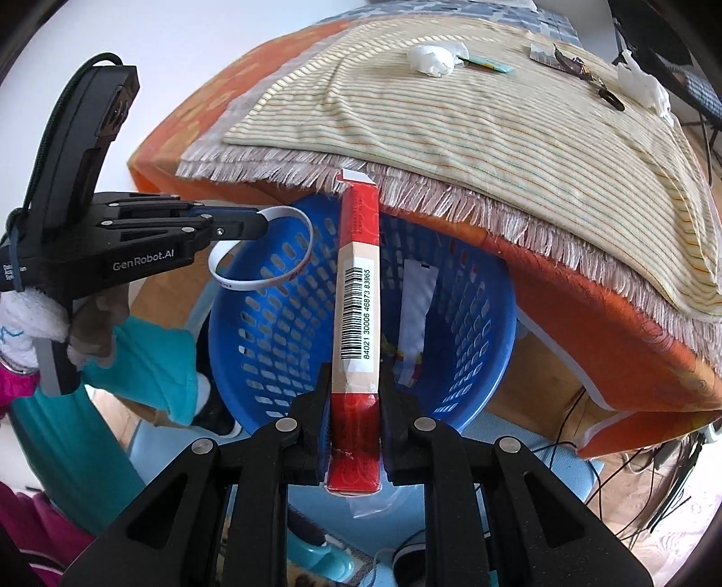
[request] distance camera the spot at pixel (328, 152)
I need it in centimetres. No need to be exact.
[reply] 19 centimetres
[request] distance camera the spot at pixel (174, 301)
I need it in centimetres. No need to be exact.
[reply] 65 centimetres
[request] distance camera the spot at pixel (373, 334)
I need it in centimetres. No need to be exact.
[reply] 10 centimetres
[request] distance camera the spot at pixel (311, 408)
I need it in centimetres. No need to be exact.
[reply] 9 centimetres
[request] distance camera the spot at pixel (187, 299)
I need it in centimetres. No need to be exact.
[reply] 63 centimetres
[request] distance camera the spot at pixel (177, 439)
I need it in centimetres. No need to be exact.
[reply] 50 centimetres
